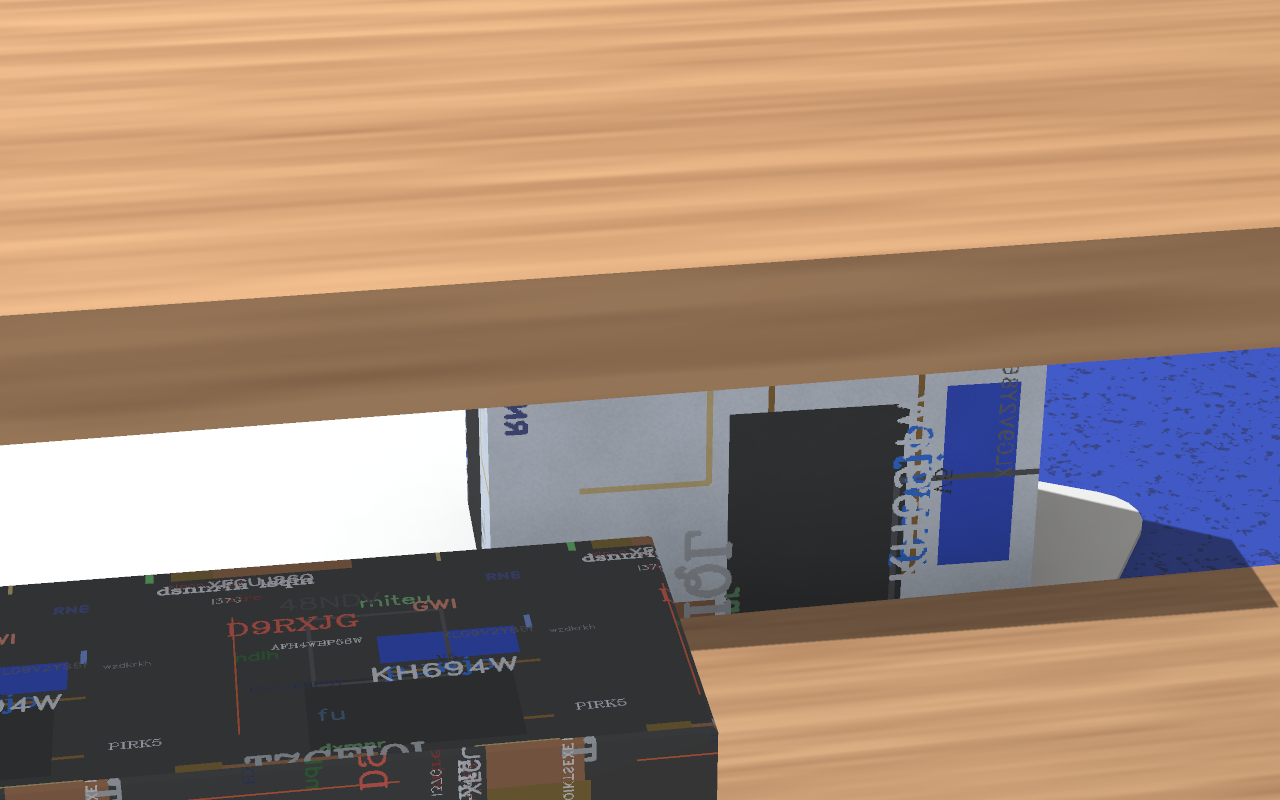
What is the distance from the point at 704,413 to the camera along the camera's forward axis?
0.619 metres

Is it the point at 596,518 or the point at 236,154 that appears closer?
the point at 236,154

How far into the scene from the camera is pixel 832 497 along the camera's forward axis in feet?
2.078

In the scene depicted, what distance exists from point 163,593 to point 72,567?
18.8 cm

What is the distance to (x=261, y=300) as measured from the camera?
303 millimetres

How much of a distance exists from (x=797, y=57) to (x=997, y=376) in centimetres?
26.1

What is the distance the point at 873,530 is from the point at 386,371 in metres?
0.341

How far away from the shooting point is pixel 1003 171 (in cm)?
33.7

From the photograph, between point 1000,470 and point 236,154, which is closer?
point 236,154

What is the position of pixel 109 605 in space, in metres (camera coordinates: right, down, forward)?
(-0.093, 0.036, 0.482)

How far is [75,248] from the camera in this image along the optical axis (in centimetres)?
31.5

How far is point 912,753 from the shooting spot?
56.8 centimetres

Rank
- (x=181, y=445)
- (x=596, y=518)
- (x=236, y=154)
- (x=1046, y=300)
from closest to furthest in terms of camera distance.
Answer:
(x=1046, y=300) < (x=236, y=154) < (x=596, y=518) < (x=181, y=445)

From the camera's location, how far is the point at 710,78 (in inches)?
14.45

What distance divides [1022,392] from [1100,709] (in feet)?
0.268

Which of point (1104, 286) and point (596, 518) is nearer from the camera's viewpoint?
point (1104, 286)

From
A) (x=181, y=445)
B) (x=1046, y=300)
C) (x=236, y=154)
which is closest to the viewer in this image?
(x=1046, y=300)

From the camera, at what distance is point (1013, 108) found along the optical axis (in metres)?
0.357

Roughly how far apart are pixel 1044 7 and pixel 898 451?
0.807 feet

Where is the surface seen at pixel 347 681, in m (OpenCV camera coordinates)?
(-0.049, 0.047, 0.460)

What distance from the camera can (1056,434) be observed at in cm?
73.5

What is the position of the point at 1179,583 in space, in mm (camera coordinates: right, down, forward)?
(123, 42, 630)

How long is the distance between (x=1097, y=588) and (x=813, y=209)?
0.320 m
